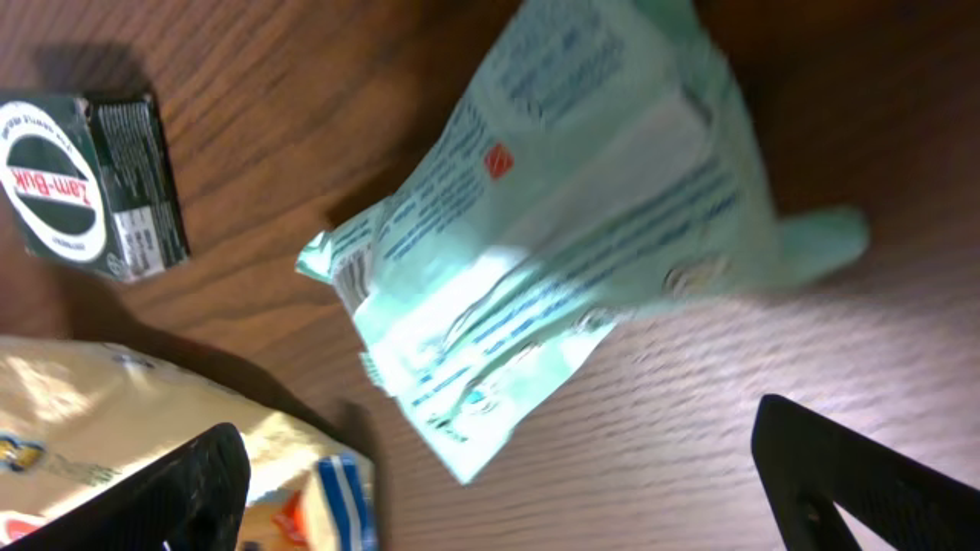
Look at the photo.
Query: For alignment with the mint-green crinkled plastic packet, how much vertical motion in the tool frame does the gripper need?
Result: Up: 4.1 centimeters
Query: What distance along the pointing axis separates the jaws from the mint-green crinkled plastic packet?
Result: About 2.0 centimeters
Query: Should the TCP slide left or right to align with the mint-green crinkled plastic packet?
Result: Right
